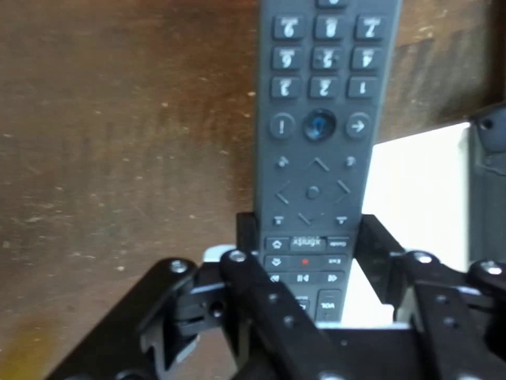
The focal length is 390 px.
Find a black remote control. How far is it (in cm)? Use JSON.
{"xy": [326, 37], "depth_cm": 12.6}
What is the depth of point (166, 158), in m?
0.231
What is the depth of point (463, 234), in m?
0.253
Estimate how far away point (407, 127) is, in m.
0.236
